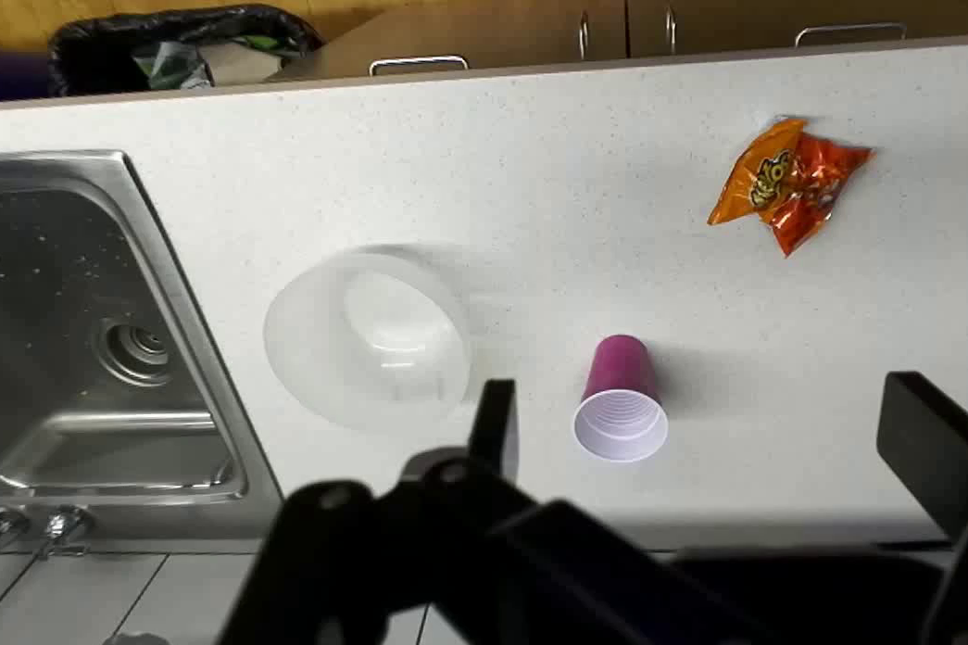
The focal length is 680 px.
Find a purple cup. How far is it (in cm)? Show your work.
Pixel: (622, 366)
Endpoints: (620, 335), (620, 461)
Size in pixels = 461 - 335 = 126 px
Actual size: about 13.2 cm
Depth = focal length * actual size / size in pixels = 680 * 13.2 / 126 = 71.2 cm
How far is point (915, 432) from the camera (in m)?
0.145
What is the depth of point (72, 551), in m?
1.020
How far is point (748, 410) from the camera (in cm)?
76.3
